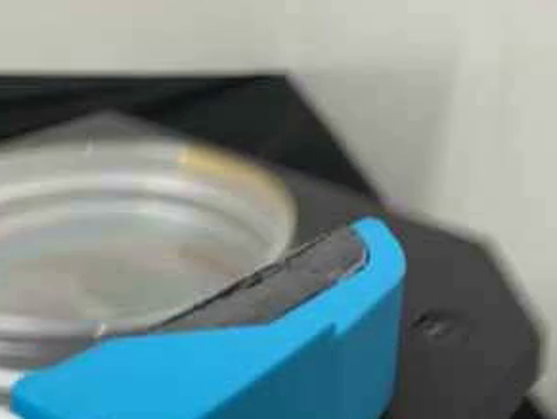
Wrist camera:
In this picture, how far from the camera is the point at 399,25?
23.5 inches
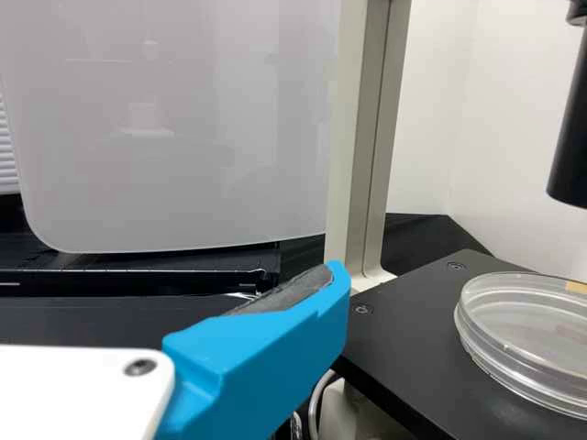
In this picture, how far from the camera is the point at 371,353?
7.1 inches
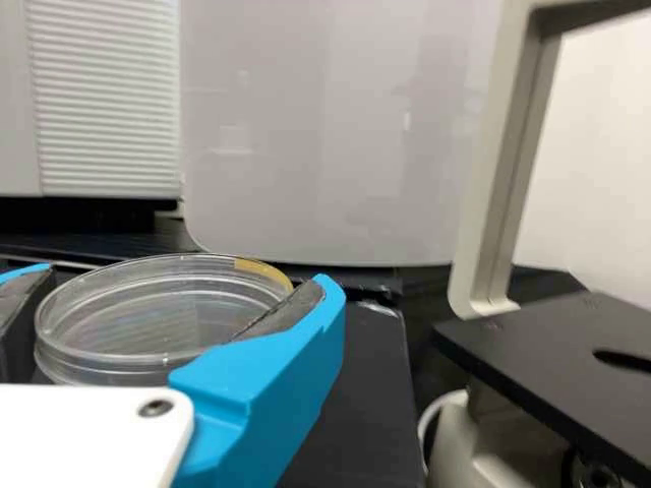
In this picture, how far from the camera is the point at 448,186?
15.7 inches
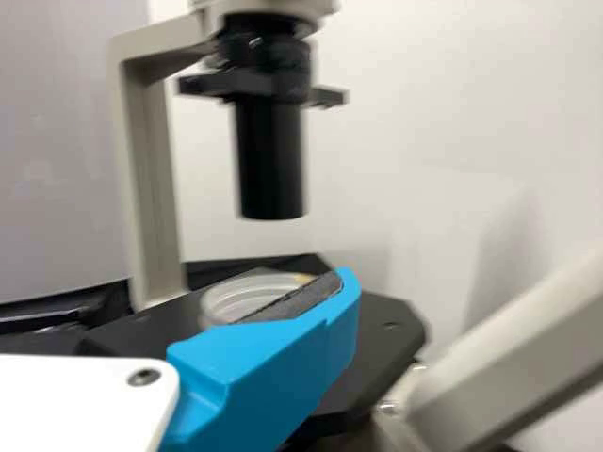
In this picture, how far from the camera is the point at 261,118?
8.8 inches
